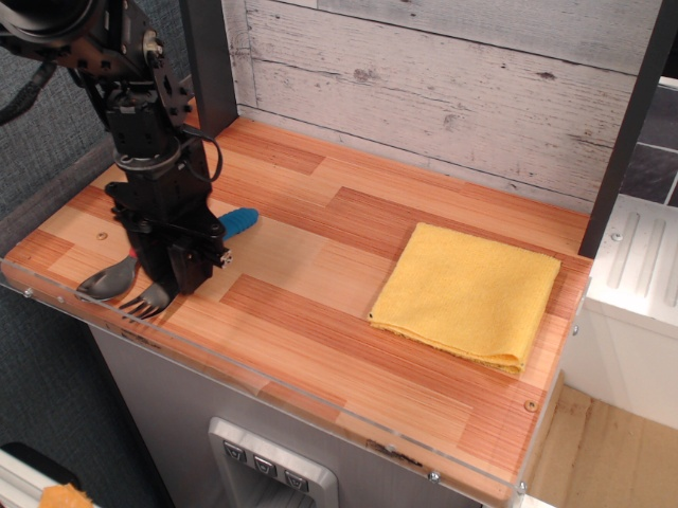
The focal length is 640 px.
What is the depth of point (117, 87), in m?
0.393
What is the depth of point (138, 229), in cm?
43.6
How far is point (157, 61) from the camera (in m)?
0.345
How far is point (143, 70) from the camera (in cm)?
33.7
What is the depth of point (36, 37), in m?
0.270
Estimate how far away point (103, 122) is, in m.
0.379
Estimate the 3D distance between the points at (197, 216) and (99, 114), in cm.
8.6
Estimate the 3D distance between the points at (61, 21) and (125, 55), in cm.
5.1
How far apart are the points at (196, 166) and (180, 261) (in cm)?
6.4
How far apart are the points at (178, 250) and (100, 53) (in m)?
0.149
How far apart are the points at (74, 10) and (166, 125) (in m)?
0.122
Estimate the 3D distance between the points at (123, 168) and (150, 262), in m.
0.096
